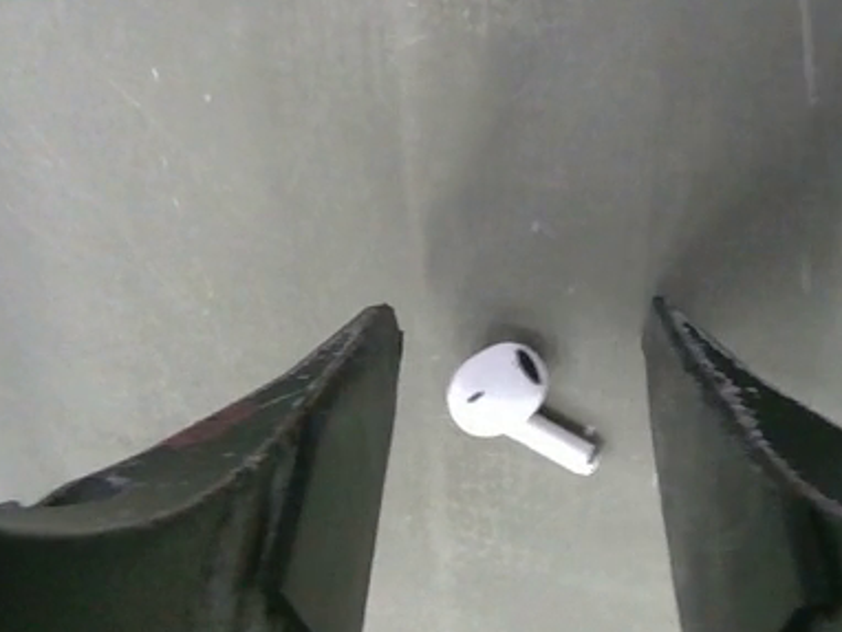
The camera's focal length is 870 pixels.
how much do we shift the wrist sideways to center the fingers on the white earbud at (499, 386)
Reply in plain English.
Measured sideways from the fingers, the position of the white earbud at (499, 386) is 5 mm to the left.
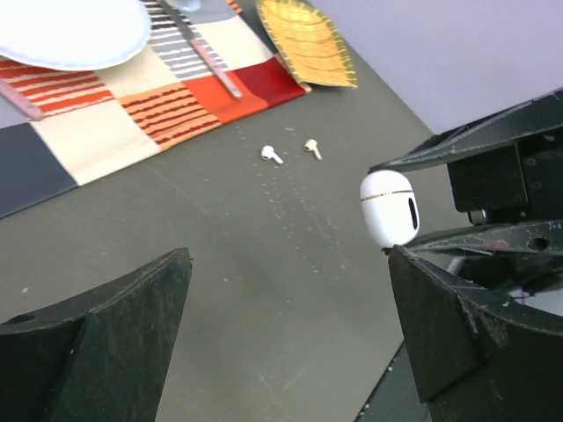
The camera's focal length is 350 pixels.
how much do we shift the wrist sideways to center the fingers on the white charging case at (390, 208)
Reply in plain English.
Measured sideways from the fingers, the position of the white charging case at (390, 208) is 54 mm to the right.
